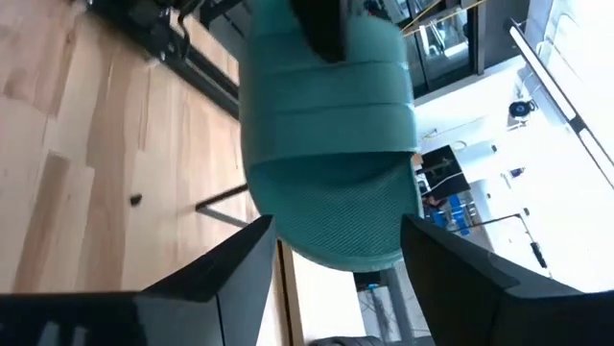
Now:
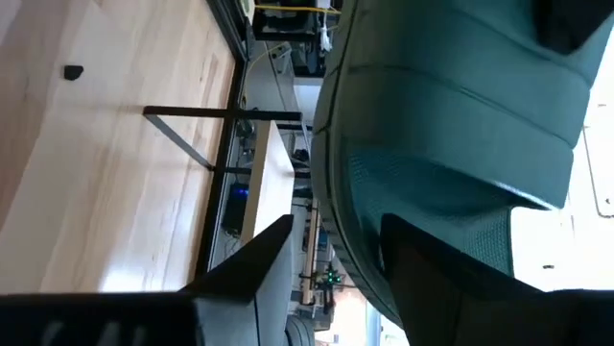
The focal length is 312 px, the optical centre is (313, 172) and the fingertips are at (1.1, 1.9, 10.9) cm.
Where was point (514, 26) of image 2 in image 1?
[307, 61]
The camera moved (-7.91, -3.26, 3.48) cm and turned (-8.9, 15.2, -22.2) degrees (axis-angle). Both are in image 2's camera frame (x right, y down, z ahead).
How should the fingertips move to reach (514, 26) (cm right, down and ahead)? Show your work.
In image 1: (307, 61)
Lens distortion: small
Corrected for the turn = (307, 61) rotated by (8.9, -15.2, 22.2) degrees = (278, -10)
Disparity in x = 278 − 514 = -236 px
Pixels from centre = 278 − 313 = -35 px
Depth = (focal length × move right − pixels from centre × move ahead) ÷ disparity = (312 × (-7.91) − (-35) × 3.48) ÷ (-236) = (-2467.92 − (-121.8)) ÷ (-236) = -2346.12 ÷ (-236) = 9.9 cm
Right of the camera = (x − centre x) × depth ÷ focal length = (514 − 313) × 9.9 ÷ 312 = 6.4 cm
Down from the camera = (y − centre y) × depth ÷ focal length = (26 − 172) × 9.9 ÷ 312 = -4.6 cm
Offset = (right, down, depth) − fingertips = (6.4, -4.6, 9.9) − (1.1, 1.9, 10.9) = (5.3, -6.5, -1.0) cm
Between the fingers? no
